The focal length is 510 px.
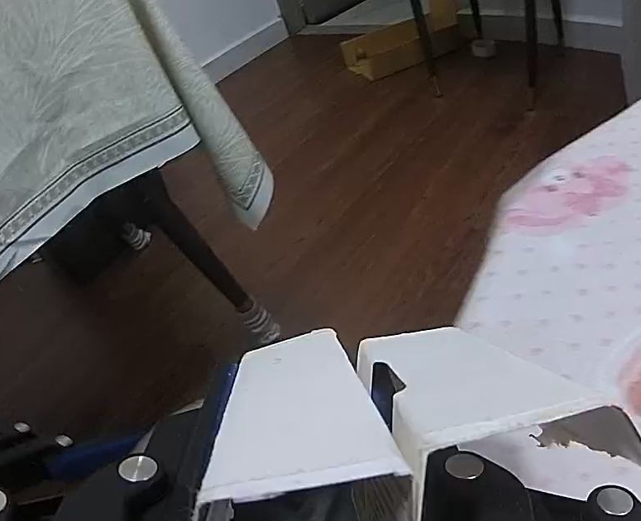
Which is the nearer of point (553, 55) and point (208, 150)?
point (208, 150)

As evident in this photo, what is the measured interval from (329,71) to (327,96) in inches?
8.91

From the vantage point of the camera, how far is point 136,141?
0.529 m

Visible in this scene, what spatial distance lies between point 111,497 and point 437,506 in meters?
0.053

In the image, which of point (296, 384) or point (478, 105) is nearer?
point (296, 384)

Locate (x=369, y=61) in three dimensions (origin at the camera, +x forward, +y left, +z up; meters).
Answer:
(1.586, -0.166, 0.655)

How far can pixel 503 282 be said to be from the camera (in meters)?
0.200

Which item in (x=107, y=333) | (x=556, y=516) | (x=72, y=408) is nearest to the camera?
(x=556, y=516)

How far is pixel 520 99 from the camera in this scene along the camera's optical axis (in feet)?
4.222

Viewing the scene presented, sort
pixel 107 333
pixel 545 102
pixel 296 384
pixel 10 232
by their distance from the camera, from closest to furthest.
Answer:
pixel 296 384
pixel 10 232
pixel 107 333
pixel 545 102

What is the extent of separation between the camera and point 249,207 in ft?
2.136

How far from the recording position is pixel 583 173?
23.4 cm

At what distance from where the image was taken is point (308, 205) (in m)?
1.184

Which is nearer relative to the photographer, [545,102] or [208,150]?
[208,150]

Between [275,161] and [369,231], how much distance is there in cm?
44.6

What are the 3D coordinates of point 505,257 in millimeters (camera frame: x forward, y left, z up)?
(209, -80, 1)

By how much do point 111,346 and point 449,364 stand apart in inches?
40.56

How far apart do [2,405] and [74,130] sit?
0.799 m

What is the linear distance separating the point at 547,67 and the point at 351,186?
2.556 feet

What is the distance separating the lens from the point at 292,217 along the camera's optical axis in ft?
3.822

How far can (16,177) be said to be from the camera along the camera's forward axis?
0.459 metres

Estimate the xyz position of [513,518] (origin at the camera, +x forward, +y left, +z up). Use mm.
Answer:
(64, -29, -38)

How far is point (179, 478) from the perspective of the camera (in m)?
0.079
